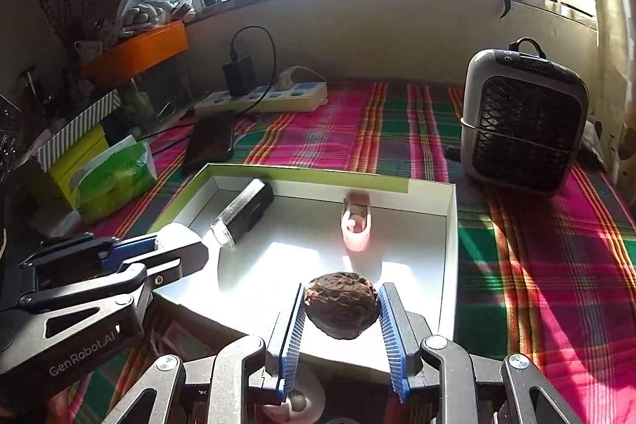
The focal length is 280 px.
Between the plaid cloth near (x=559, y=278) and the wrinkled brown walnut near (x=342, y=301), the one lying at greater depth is the plaid cloth.
